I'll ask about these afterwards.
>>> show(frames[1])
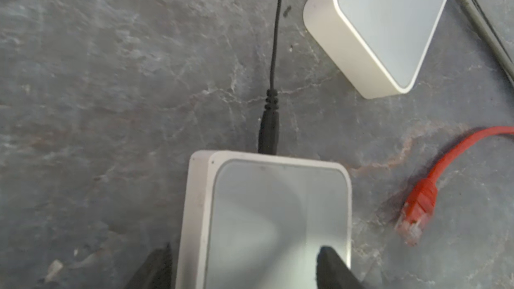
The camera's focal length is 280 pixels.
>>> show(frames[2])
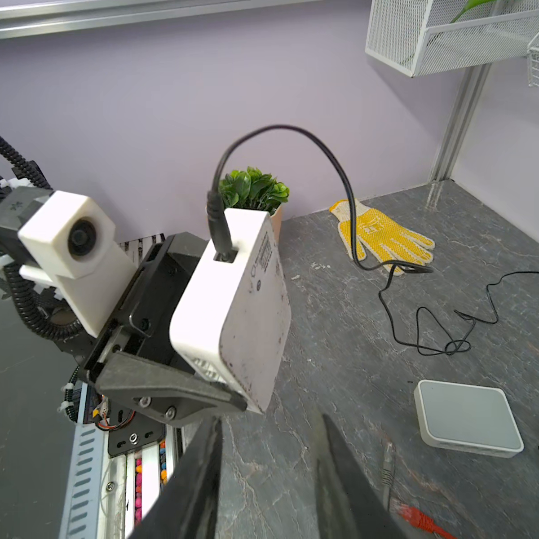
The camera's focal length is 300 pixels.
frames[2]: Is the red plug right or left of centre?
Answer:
Right.
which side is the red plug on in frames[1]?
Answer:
Right.
